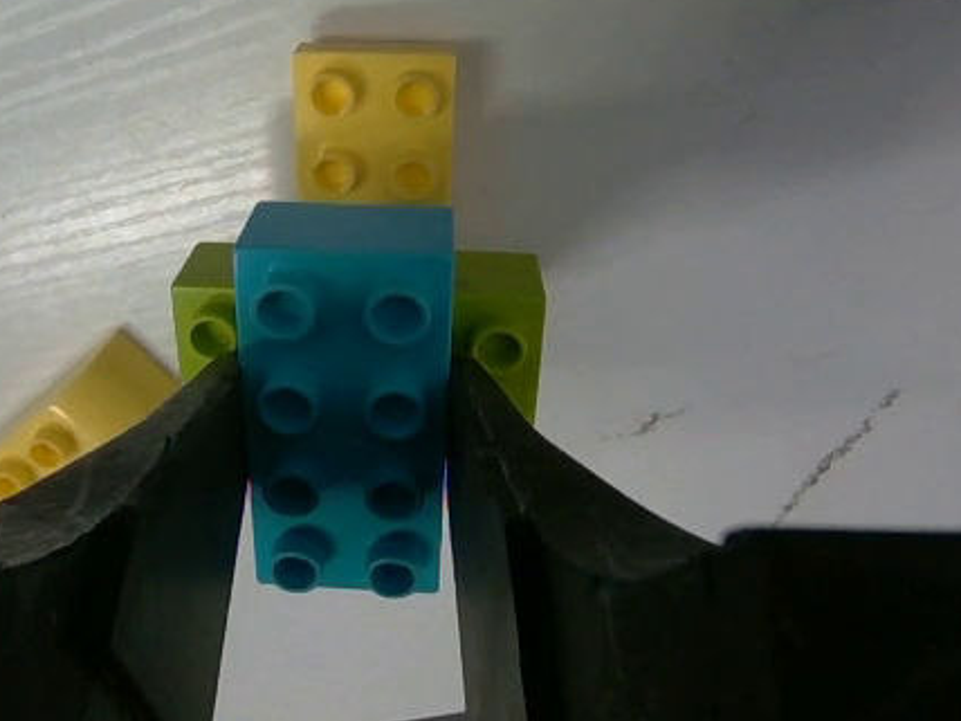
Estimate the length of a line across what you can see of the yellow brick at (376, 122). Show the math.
Physical span: about 3.1 cm
Edges: (297, 122), (452, 122)
Apparent span = 452 - 297 = 155 px
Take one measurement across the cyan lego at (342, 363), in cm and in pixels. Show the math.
Physical span: about 6.6 cm
Edges: (336, 585), (347, 206)
Apparent span = sqrt((347 - 336)^2 + (585 - 206)^2) = 379 px
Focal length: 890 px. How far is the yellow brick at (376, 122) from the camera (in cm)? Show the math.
Distance = focal length * physical span / apparent span = 890 * 3.1 / 155 = 17.8 cm
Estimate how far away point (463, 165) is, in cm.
19.1
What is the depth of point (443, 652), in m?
0.255
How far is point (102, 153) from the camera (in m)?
0.196
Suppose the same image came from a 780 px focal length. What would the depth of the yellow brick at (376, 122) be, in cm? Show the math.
Distance = focal length * physical span / apparent span = 780 * 3.1 / 155 = 15.6 cm
